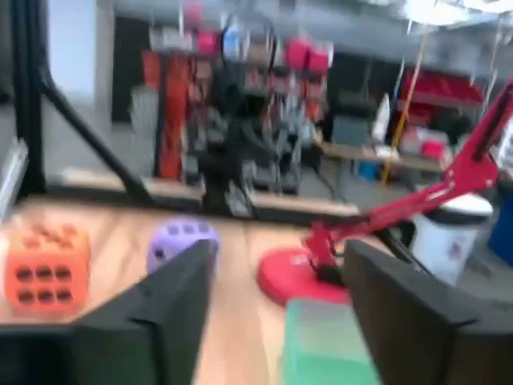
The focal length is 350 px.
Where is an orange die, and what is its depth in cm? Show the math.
Pixel: (47, 260)
Endpoints: (47, 226), (47, 313)
Span in the image = 313 - 226 = 87 px
True span ≈ 10.1 cm
Distance from the camera = focal length · true span / span in the image = 350 · 10.1 / 87 = 40.6 cm
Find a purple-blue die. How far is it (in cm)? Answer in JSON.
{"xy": [181, 231], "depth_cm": 46.7}
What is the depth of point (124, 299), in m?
0.07
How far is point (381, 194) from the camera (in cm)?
357.1
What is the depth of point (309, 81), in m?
2.24
